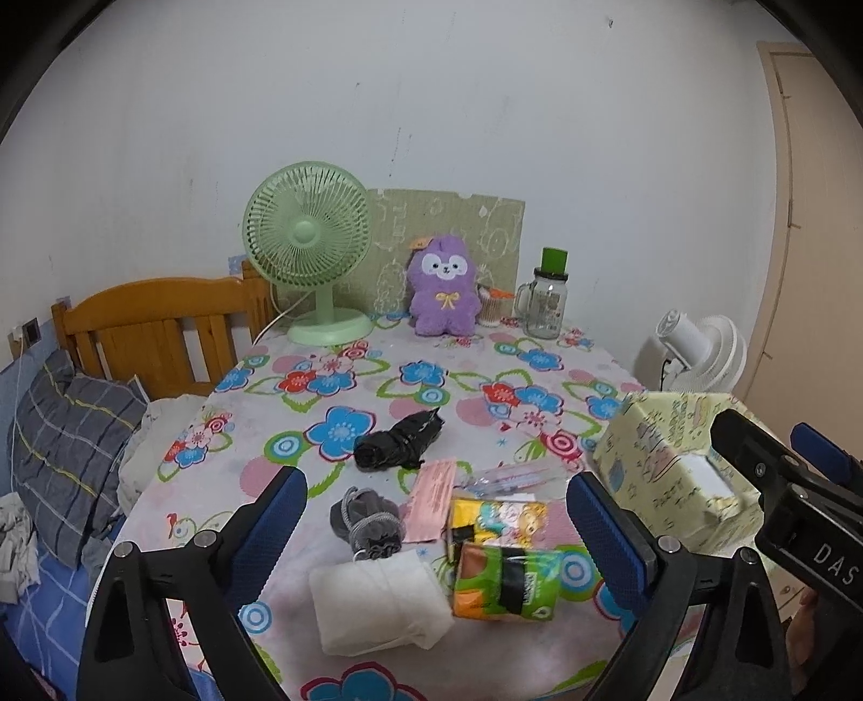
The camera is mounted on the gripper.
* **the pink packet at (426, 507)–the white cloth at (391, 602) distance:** 95 millimetres
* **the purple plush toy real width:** 124 millimetres
